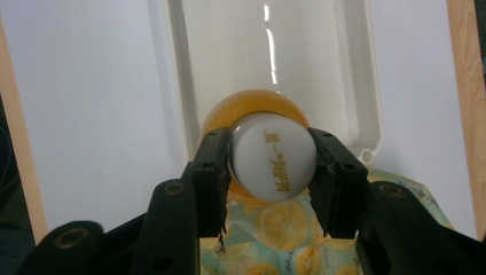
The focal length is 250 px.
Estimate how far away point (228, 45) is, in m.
0.266
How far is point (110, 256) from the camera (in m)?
0.062
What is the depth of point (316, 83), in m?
0.284
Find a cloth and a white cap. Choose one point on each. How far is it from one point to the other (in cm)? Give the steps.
Cloth: at (275, 243), depth ≈ 19.2 cm
White cap: at (274, 157), depth ≈ 8.8 cm
Difference across the image ≈ 7.6 cm
Depth difference = 19.2 - 8.8 = 10.4 cm
Straight-line distance = √(difference across the image² + depth difference²) = √(7.6² + 10.4²) = 12.9 cm
